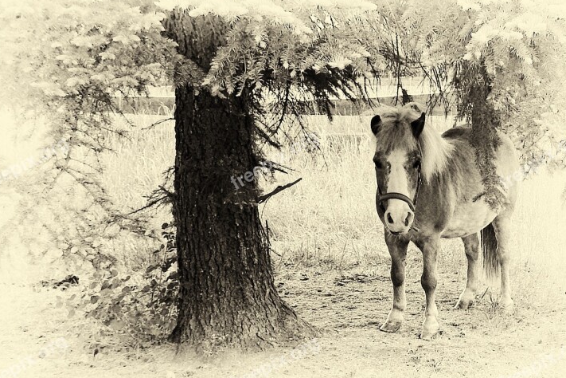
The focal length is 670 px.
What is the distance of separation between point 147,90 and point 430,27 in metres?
1.88

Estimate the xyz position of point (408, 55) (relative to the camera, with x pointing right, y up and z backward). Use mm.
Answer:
(863, 914, -4612)

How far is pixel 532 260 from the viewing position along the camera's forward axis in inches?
316

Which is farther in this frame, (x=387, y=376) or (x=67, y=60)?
(x=387, y=376)

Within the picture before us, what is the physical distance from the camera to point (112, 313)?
567 cm

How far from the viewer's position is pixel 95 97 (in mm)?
4442

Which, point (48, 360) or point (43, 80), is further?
point (48, 360)

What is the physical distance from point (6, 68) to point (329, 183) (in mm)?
6417

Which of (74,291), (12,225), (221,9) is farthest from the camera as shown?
(74,291)

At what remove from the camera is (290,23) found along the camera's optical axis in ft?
12.6

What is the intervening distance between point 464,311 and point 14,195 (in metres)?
3.98

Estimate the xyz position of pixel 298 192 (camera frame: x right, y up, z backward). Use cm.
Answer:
(22, -5, -986)

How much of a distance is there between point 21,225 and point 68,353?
1393 millimetres

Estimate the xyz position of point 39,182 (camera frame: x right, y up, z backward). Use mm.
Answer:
(-1670, 46, -4652)

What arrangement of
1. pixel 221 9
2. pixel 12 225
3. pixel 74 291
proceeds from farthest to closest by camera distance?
pixel 74 291 → pixel 12 225 → pixel 221 9

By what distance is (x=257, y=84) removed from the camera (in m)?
4.62

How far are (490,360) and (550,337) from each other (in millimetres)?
841

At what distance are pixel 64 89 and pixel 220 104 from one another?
1133 mm

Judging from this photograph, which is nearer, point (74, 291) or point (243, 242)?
point (243, 242)

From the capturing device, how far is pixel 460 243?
8613mm

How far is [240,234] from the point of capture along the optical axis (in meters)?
5.06

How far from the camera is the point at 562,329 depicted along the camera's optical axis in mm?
5879

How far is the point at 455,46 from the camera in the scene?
4269 mm
